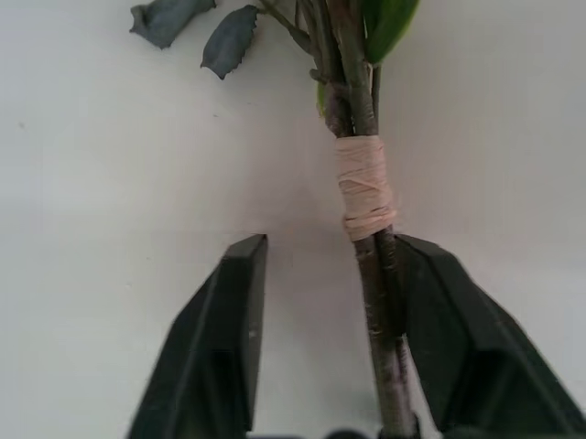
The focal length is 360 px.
A grasp on the tan binding requires a jaw opening of about 1.2 centimetres.
The overall length of the tan binding works out to 2.4 centimetres.
